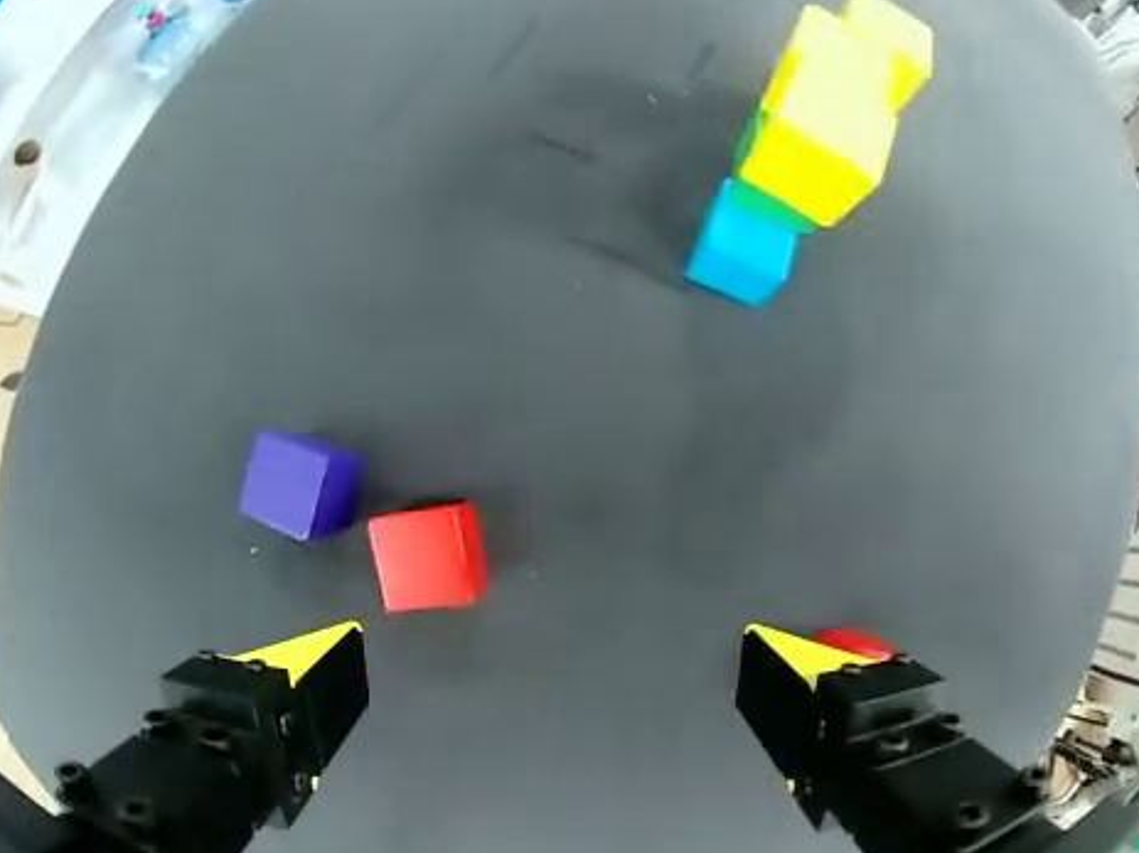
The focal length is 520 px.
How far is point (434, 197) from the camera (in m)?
0.190
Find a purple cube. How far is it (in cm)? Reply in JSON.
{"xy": [298, 480], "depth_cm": 15.5}
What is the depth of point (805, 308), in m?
0.182
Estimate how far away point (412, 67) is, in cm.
19.5
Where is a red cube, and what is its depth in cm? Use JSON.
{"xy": [426, 556], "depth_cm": 15.3}
